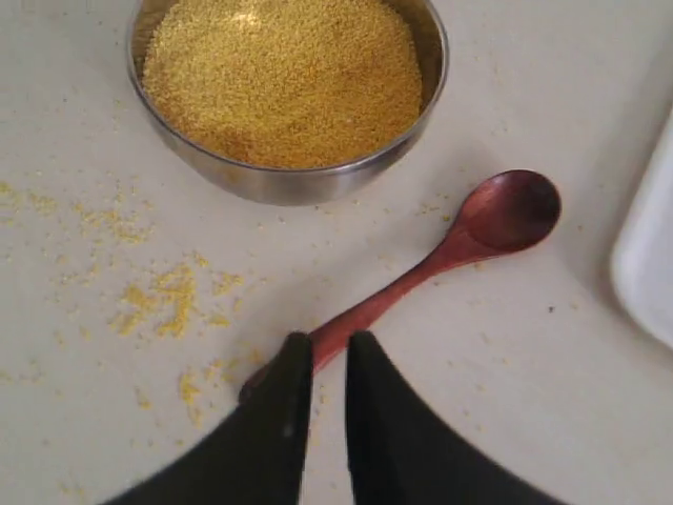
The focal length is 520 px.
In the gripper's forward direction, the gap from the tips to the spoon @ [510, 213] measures one hundred forty-four millimetres.
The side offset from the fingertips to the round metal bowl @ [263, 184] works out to twenty-six millimetres left.
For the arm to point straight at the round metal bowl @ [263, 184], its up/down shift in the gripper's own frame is eighteen millimetres up.
